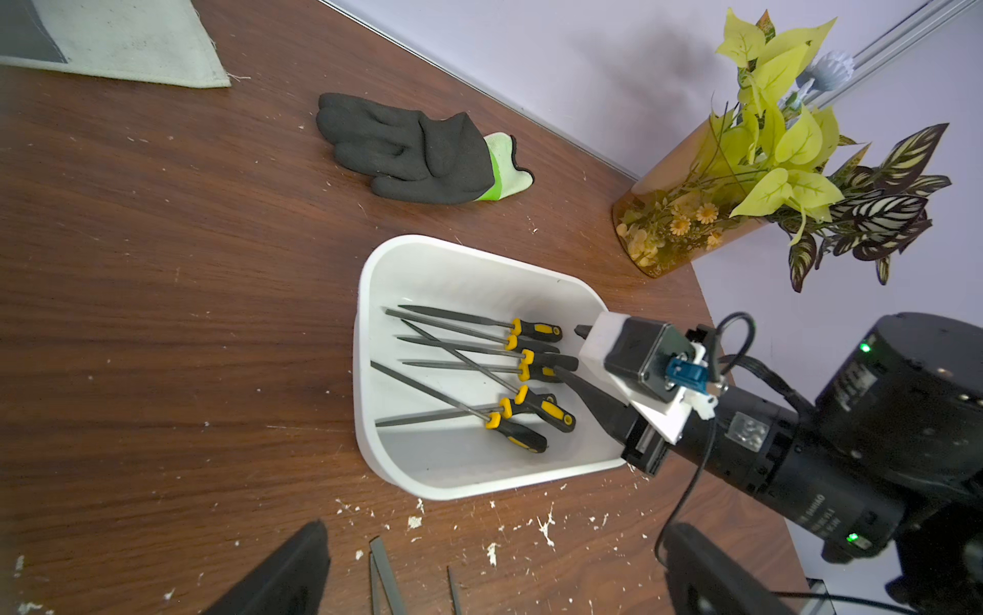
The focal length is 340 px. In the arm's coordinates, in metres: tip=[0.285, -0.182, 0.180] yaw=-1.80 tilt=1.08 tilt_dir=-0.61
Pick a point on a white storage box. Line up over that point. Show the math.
White storage box: pixel (448, 459)
Where the gripper would land: (341, 532)
Gap right in the image: about 0.069 m
Gap up in the image: about 0.046 m
Image right, in the arm's axes = (cos(yaw), sin(yaw)) = (cos(-1.80), sin(-1.80)) = (-0.227, -0.974)
Image up, in the arm's axes = (-sin(yaw), cos(yaw)) = (0.974, -0.227)
Move = gap right * image right + gap up * image up = 0.069 * (-0.227, -0.974) + 0.046 * (0.974, -0.227) = (0.029, -0.078) m
Goal = tip + move = (0.285, -0.182) + (0.029, -0.078) = (0.314, -0.260) m
Length of the move = sqrt(0.029^2 + (-0.078)^2) = 0.083 m
Lined up to begin with (within 0.02 m)? 0.083 >= 0.02, so no
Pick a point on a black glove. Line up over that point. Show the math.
Black glove: pixel (428, 161)
Where the gripper would land: (341, 532)
Gap right in the image: about 0.017 m
Gap up in the image: about 0.304 m
Image right, in the arm's axes = (cos(yaw), sin(yaw)) = (cos(-1.80), sin(-1.80)) = (-0.227, -0.974)
Image up, in the arm's axes = (-sin(yaw), cos(yaw)) = (0.974, -0.227)
Move = gap right * image right + gap up * image up = 0.017 * (-0.227, -0.974) + 0.304 * (0.974, -0.227) = (0.292, -0.086) m
Goal = tip + move = (0.285, -0.182) + (0.292, -0.086) = (0.577, -0.268) m
Length of the move = sqrt(0.292^2 + (-0.086)^2) = 0.304 m
Lined up to begin with (within 0.02 m)? 0.304 >= 0.02, so no
